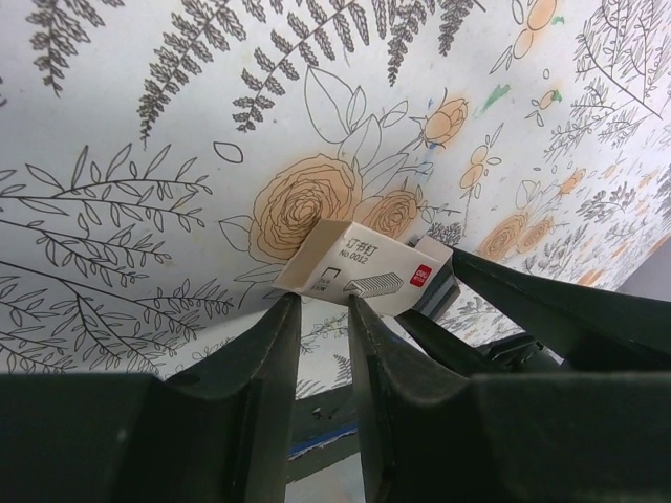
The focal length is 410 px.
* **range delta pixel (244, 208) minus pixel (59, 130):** 3.7 cm
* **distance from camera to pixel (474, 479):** 3.8 cm
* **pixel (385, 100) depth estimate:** 11.7 cm
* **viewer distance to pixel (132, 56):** 7.6 cm
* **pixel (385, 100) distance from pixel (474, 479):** 10.3 cm
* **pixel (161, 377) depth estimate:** 14.3 cm
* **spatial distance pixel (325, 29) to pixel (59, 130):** 6.0 cm
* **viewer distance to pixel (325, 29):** 9.4 cm
